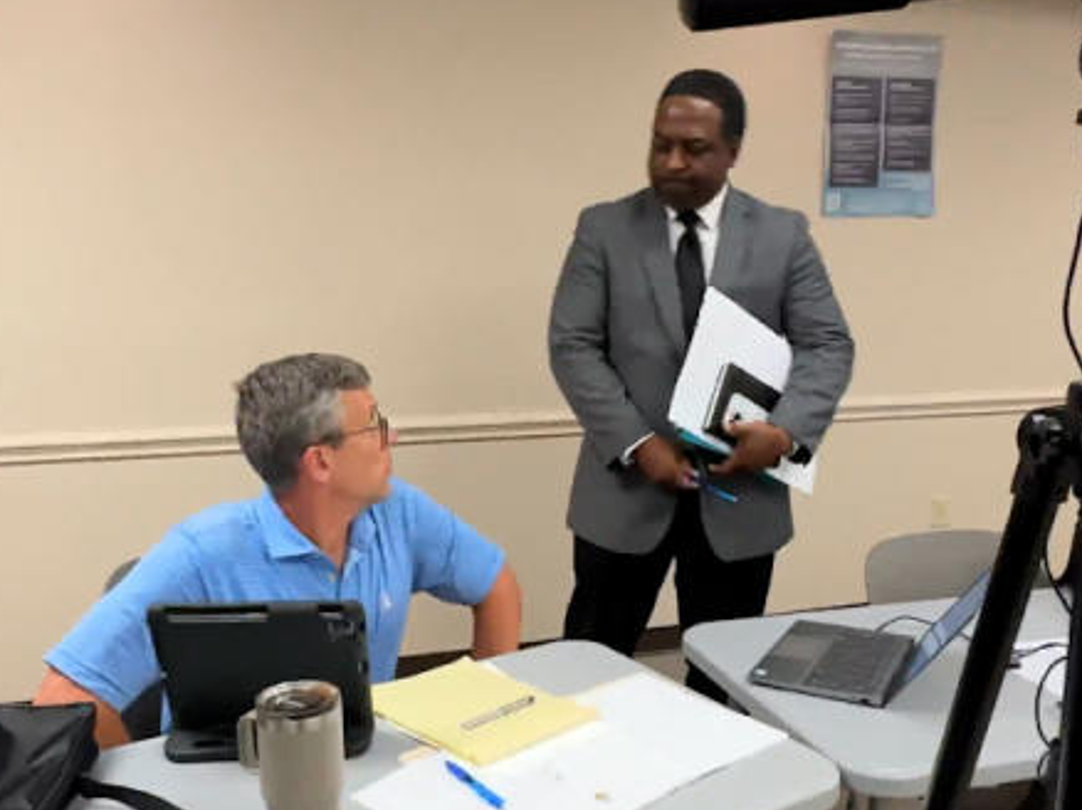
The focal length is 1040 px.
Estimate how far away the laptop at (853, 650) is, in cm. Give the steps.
Endpoints: (747, 678), (974, 620)
True span ≈ 34.5 cm
Span in the image = √((974 - 747)² + (678 - 620)²) = 234 px
Depth = focal length · true span / span in the image = 1040 · 34.5 / 234 = 153.3 cm
